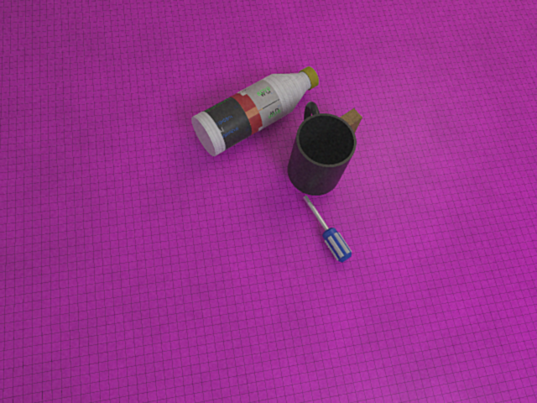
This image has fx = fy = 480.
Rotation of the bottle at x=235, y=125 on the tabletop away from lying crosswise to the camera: 35 deg
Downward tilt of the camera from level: 68 deg
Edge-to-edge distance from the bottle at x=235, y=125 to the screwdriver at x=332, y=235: 11cm
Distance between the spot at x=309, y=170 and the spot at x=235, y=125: 11cm
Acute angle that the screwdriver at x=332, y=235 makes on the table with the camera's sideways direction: 59 deg
